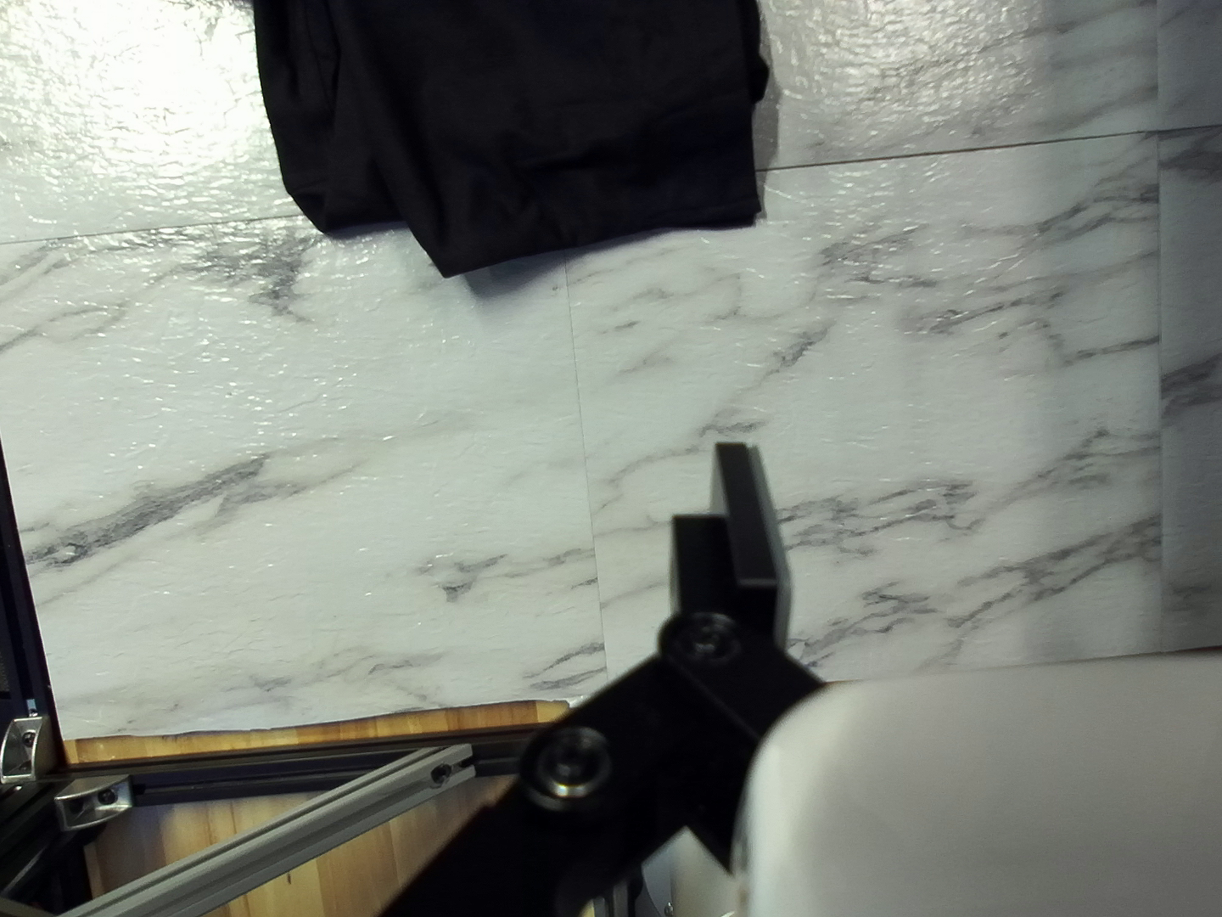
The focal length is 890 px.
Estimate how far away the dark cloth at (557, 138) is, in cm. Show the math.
Physical span ≈ 23.7 cm
Opposite edges: (274, 138), (751, 138)
Span in pixels = 751 - 274 = 477 px
Depth = focal length × physical span / span in pixels = 890 × 23.7 / 477 = 44.2 cm
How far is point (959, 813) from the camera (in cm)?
6.8
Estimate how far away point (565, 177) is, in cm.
44.2
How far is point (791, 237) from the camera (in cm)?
45.9
